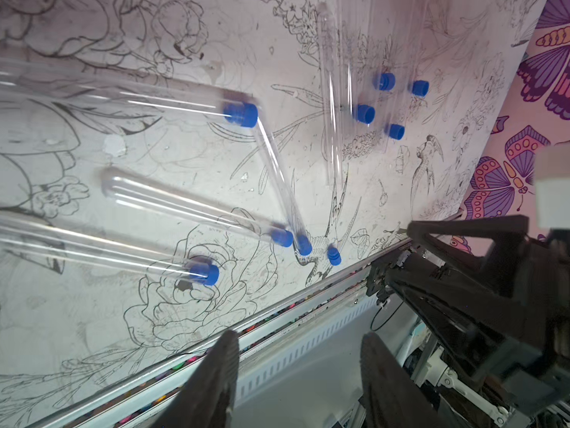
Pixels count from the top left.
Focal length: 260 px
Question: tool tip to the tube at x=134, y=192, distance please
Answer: Around 5.3 inches

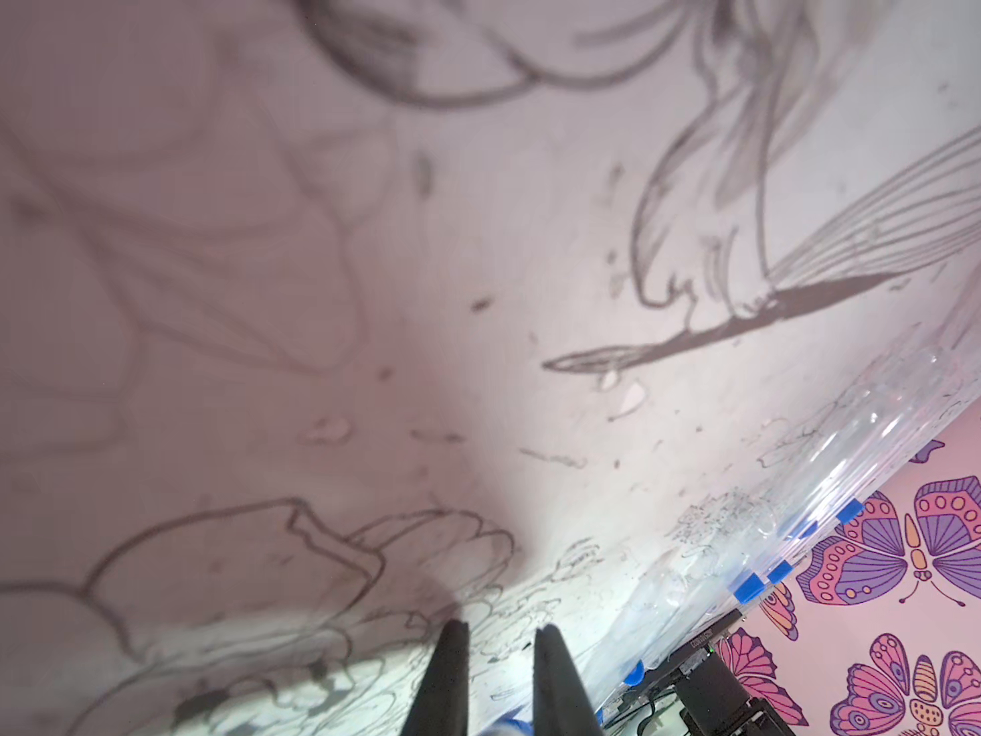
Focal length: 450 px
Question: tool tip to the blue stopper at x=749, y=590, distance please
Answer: Around 7.6 inches

